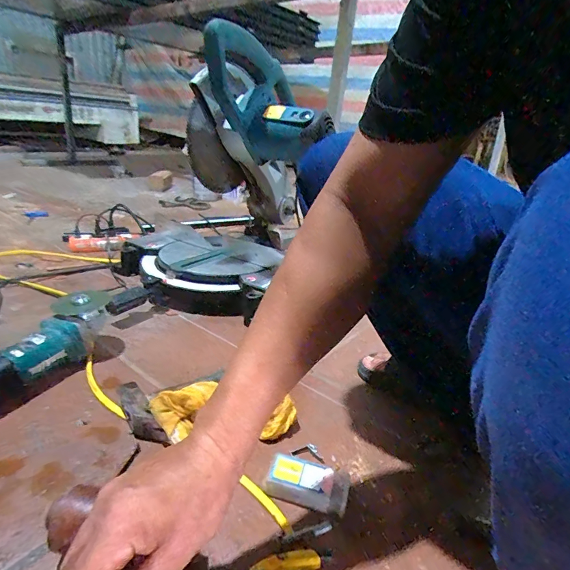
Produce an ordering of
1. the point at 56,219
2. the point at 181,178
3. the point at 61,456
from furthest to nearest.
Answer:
the point at 181,178 > the point at 56,219 > the point at 61,456

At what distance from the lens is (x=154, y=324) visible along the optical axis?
0.776 metres

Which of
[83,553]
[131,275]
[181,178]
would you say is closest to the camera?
[83,553]

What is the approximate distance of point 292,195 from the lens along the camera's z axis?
100.8cm

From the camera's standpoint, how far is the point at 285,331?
326 millimetres

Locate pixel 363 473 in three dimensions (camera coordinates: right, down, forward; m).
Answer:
(0.098, 0.233, 0.478)

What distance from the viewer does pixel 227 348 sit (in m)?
0.766

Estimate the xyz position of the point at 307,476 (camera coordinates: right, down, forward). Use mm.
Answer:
(26, 217, 439)

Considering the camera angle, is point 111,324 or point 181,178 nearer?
point 111,324

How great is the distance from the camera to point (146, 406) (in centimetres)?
50.3

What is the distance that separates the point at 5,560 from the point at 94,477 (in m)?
0.099

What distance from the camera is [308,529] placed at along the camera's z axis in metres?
0.403

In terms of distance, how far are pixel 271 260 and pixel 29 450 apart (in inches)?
23.46

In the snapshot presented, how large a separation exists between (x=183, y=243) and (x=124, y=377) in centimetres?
46.7

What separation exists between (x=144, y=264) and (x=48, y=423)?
469mm

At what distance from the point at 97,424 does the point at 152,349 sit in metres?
0.209

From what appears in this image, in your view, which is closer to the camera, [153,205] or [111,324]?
[111,324]

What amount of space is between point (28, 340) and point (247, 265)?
46.2cm

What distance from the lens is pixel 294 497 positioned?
43.2 centimetres

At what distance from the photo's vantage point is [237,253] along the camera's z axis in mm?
957

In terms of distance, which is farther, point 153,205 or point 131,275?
point 153,205

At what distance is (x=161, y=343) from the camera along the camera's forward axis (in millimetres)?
731

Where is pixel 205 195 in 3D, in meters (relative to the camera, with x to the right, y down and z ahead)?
(-0.412, -0.466, 2.004)
